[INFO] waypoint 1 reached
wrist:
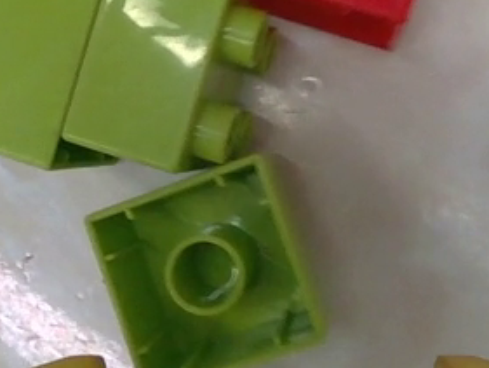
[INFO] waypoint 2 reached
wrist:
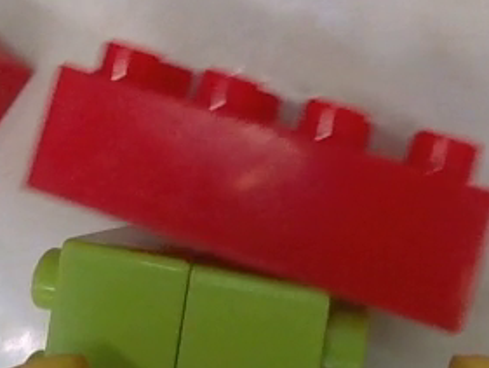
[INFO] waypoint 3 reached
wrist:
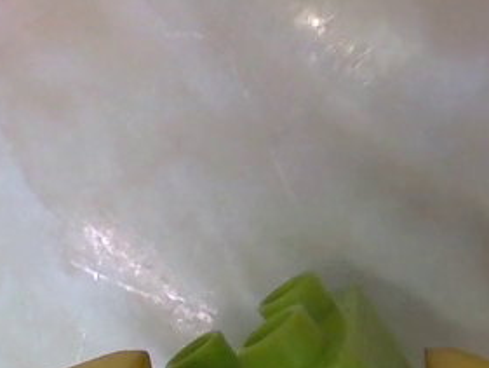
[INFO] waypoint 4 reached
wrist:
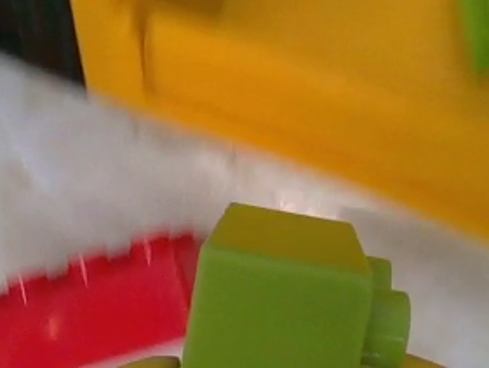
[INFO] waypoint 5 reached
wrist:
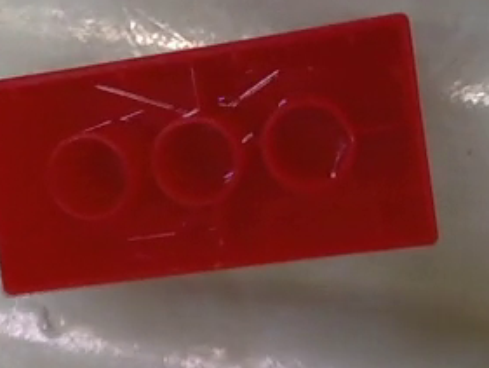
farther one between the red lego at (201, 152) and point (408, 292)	point (408, 292)
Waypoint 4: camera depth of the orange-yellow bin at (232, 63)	0.133 m
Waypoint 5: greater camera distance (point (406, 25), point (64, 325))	point (64, 325)
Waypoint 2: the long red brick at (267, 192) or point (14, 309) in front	the long red brick at (267, 192)
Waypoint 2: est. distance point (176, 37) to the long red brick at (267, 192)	0.047 m
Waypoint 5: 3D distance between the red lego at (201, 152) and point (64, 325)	0.052 m
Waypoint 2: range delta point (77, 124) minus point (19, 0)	-0.035 m
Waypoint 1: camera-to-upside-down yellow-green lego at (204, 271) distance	0.126 m
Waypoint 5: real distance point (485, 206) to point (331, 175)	0.034 m
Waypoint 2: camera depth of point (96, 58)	0.130 m
